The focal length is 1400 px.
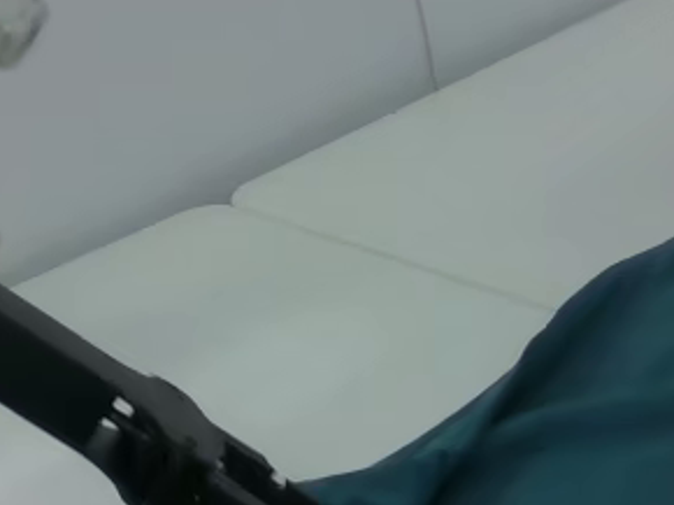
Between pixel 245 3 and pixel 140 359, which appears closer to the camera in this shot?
pixel 140 359

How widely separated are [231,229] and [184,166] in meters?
0.093

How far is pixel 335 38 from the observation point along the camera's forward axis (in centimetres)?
102.2

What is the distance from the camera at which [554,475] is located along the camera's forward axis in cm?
55.5

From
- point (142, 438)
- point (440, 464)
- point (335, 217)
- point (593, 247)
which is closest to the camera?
point (142, 438)

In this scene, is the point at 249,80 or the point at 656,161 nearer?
the point at 656,161

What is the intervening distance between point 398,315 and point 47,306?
24.5cm

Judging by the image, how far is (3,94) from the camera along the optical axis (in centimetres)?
89.5

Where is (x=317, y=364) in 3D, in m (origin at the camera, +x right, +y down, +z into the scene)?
(-0.010, 0.056, 0.703)

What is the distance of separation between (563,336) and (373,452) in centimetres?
10.5

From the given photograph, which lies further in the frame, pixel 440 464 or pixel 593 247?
pixel 593 247

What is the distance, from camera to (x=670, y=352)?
0.621m

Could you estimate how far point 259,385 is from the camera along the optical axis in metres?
0.697

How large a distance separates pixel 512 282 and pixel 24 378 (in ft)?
1.101

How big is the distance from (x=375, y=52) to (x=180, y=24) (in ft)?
0.534

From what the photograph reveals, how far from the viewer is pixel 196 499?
1.566 ft

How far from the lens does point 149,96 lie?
0.951 meters

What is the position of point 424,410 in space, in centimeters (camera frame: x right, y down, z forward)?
(3.9, 7.1, 63.3)

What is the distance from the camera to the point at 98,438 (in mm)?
468

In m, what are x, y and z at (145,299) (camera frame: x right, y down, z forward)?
(-0.114, 0.028, 0.834)

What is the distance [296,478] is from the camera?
1.987ft

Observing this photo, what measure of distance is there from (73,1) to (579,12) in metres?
0.430

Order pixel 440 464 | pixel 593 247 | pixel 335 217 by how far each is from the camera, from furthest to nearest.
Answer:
1. pixel 335 217
2. pixel 593 247
3. pixel 440 464
